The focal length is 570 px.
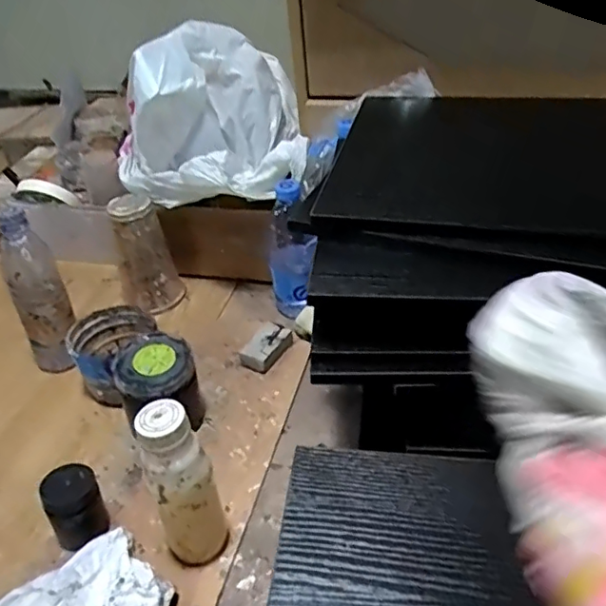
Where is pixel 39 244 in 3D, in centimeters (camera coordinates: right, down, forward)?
(-30.2, -6.7, 64.9)

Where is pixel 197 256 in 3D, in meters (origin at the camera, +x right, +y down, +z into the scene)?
(-0.158, -0.070, 0.849)

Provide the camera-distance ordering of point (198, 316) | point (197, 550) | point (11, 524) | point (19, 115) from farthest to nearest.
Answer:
point (19, 115)
point (198, 316)
point (11, 524)
point (197, 550)

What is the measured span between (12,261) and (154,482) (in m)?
0.33

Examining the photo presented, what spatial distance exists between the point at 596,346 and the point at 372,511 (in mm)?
183

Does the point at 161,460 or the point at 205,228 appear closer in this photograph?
the point at 161,460

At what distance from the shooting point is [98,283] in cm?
86.2

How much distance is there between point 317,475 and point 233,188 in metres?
0.43

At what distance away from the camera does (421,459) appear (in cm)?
39.6

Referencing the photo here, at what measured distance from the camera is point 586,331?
383mm

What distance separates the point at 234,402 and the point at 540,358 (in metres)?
0.39

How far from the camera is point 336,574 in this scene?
339mm

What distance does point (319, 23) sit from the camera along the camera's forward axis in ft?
2.30

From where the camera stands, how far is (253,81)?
72.6cm

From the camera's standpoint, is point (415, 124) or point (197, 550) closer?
point (197, 550)

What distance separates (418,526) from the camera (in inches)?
14.17

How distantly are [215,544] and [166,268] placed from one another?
15.88 inches

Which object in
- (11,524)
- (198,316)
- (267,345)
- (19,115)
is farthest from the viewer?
(19,115)

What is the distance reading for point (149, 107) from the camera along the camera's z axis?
0.68 meters

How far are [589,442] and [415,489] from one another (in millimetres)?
112

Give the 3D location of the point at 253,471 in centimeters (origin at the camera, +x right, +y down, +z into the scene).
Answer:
(-5.1, 17.3, 59.2)

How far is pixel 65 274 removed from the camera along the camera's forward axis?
870mm

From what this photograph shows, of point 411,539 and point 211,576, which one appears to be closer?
point 411,539
